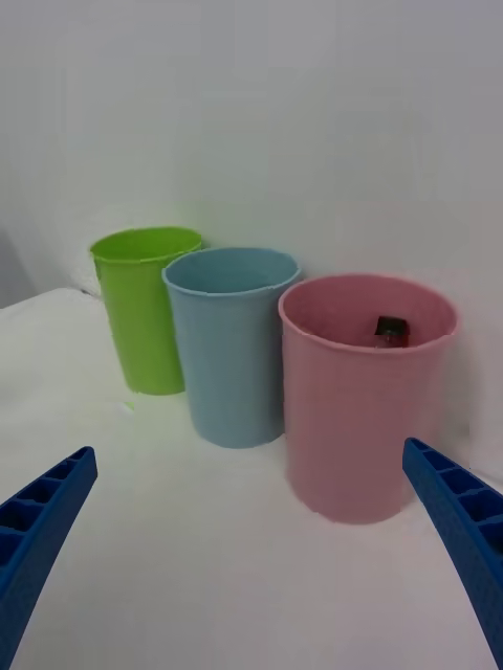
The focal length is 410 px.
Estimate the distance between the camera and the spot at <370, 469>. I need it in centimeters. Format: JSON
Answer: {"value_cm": 39.0}
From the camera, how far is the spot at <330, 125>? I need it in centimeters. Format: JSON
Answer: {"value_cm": 43.7}
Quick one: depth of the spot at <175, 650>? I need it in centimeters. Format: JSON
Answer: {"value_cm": 33.6}
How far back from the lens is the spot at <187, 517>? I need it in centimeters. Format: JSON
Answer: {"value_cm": 44.6}
